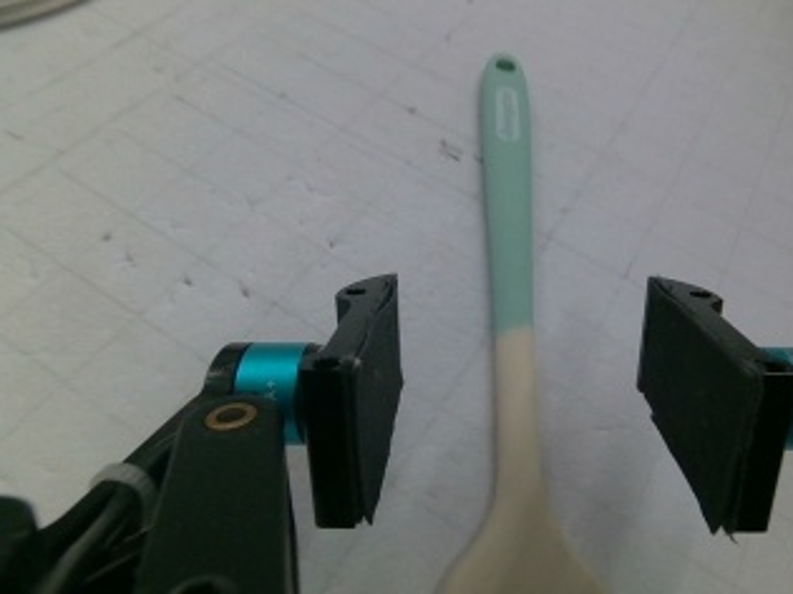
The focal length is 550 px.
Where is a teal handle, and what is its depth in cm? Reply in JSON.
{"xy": [502, 94], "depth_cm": 17.6}
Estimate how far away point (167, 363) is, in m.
0.123
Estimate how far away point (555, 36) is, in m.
0.206
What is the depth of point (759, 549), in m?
0.118
